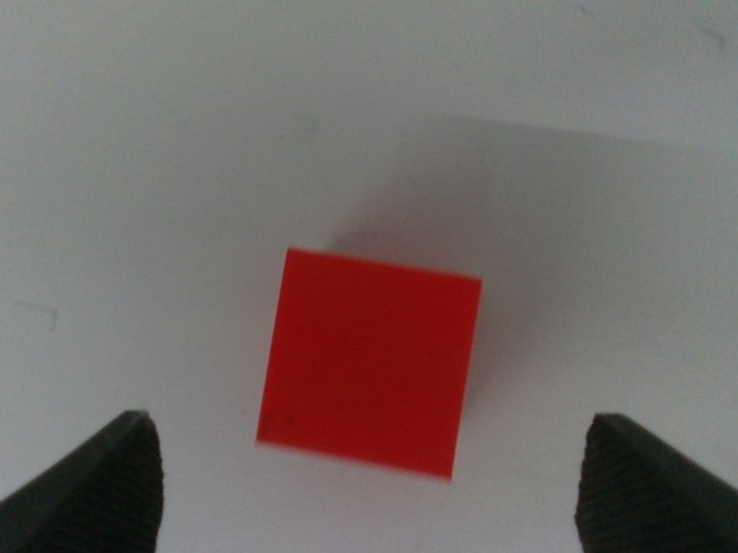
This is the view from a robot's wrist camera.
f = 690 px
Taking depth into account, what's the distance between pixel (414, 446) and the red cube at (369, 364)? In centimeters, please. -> roughly 2.2cm
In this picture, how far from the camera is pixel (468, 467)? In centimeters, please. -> Its depth is about 21.5cm.
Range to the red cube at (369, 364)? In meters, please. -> That's 0.169m.
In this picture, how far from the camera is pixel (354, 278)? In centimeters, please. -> Roughly 17.1cm from the viewpoint.
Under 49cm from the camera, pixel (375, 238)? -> Yes
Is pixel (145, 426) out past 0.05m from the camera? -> Yes
